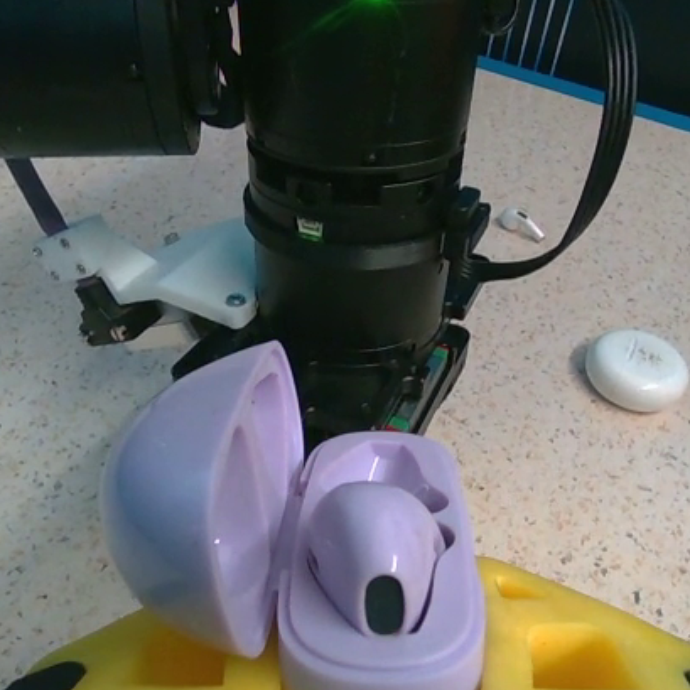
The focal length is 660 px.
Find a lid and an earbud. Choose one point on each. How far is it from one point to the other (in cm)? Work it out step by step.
Lid: pixel (201, 471), depth ≈ 5.8 cm
Earbud: pixel (375, 535), depth ≈ 5.9 cm
Difference across the image ≈ 1.6 cm
Depth difference = 5.9 - 5.8 = 0.1 cm
Distance = √(difference across the image² + depth difference²) = √(1.6² + 0.1²) = 1.6 cm
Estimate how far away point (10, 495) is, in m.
0.258
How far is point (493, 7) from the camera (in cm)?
14.5
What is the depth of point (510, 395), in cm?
32.4
